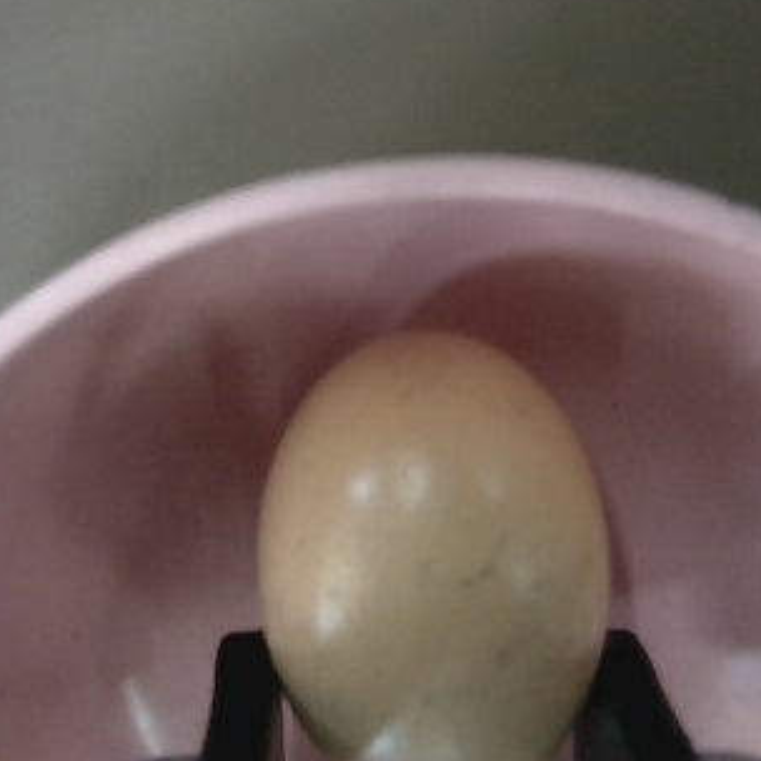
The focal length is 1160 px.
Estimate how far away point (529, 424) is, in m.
0.138
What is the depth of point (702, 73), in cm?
15.0
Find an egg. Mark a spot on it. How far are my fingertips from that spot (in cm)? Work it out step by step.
Where the fingertips would meet: pixel (426, 702), depth ≈ 16.0 cm
Egg: pixel (434, 531), depth ≈ 13.1 cm
Forward = object depth - fingertip depth = 13.1 - 16.0 = -2.9 cm
Right of the fingertips ≈ -0.1 cm
Down from the fingertips ≈ -3.0 cm
Straight-line distance = sqrt(forward^2 + right^2 + down^2) = sqrt((-2.9)^2 + (-0.1)^2 + (-3.0)^2) = 4.2 cm
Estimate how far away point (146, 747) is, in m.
0.163
